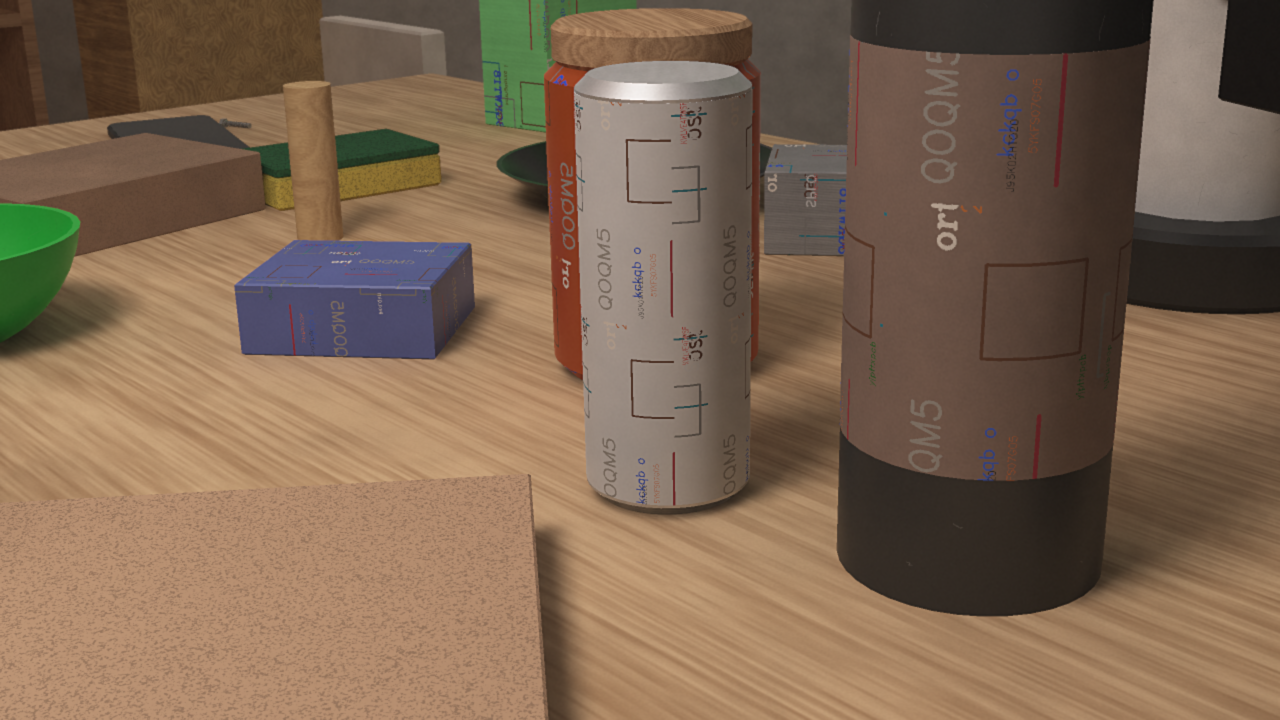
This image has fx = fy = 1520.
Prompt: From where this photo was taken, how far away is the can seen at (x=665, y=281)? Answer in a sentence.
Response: Along the camera's viewing axis, the can seen at (x=665, y=281) is 44.6 centimeters out.

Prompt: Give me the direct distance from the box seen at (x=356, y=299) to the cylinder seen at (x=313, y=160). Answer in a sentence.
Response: The vector from the box seen at (x=356, y=299) to the cylinder seen at (x=313, y=160) has a length of 19.4 centimeters.

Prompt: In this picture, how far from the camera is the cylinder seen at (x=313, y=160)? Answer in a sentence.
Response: Measured from the camera, the cylinder seen at (x=313, y=160) is 78.3 centimeters away.

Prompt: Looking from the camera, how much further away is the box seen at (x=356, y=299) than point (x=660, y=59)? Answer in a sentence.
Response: The distance from the camera to the box seen at (x=356, y=299) exceeds that to point (x=660, y=59) by 8.0 centimeters.

